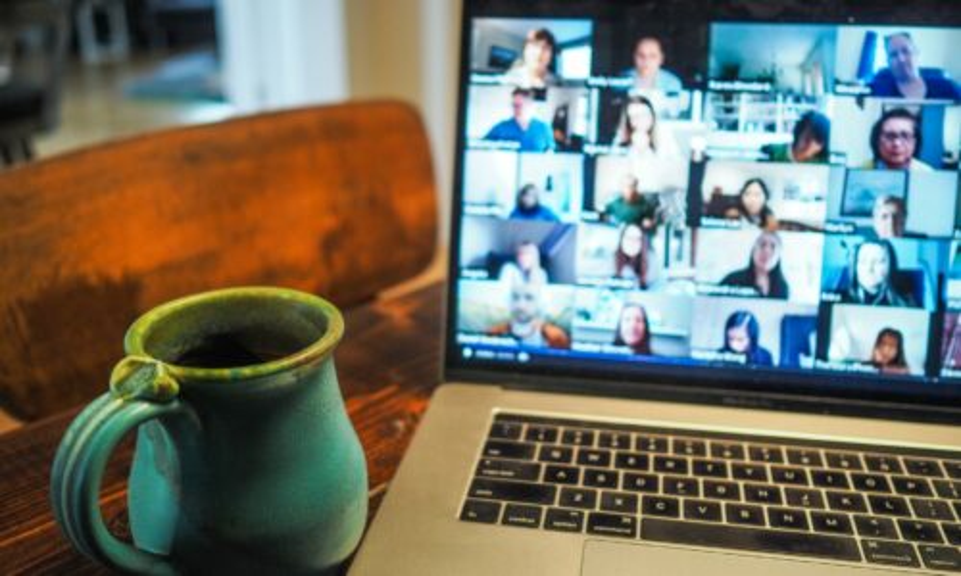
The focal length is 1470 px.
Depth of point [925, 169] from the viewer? 67.9 centimeters
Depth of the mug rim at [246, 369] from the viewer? 53.7 centimeters
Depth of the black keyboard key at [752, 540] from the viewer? 60.3 centimeters
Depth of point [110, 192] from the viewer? 85.4 centimeters
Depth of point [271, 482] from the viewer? 55.4 centimeters
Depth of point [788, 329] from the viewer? 69.3 centimeters
